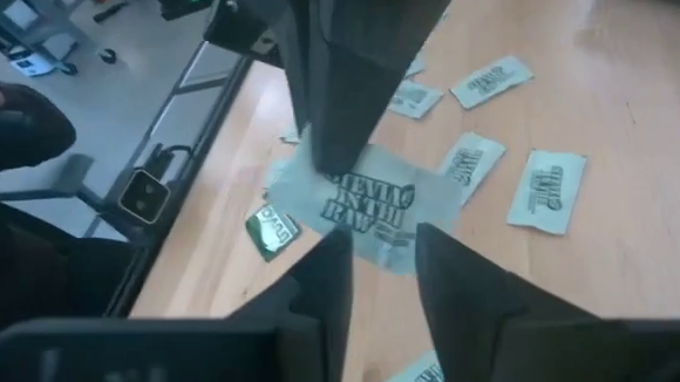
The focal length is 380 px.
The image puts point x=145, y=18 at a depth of 3860 millimetres.
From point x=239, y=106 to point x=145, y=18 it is 4208 millimetres.
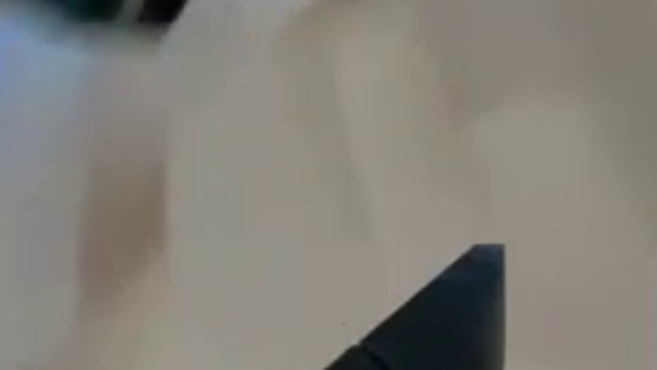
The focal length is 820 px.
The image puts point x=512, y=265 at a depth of 294 millimetres.
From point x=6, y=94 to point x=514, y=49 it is 333 millimetres.
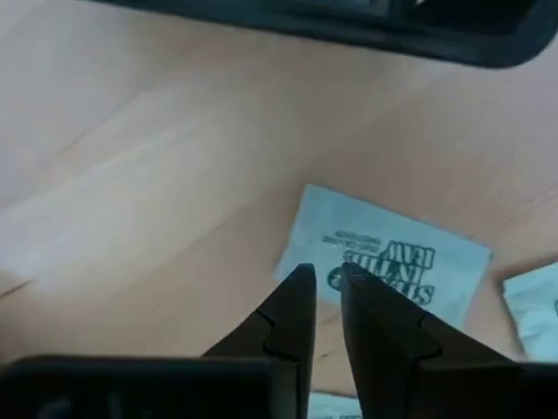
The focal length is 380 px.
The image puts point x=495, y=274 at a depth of 121 millimetres.
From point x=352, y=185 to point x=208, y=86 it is 54 millimetres.
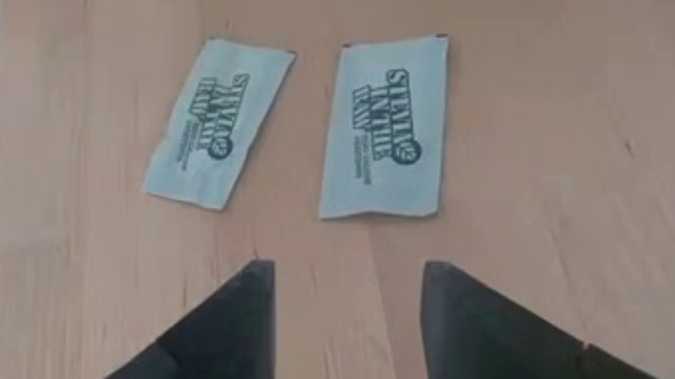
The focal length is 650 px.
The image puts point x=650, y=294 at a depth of 158 millimetres.
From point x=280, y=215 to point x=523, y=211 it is 69 millimetres.
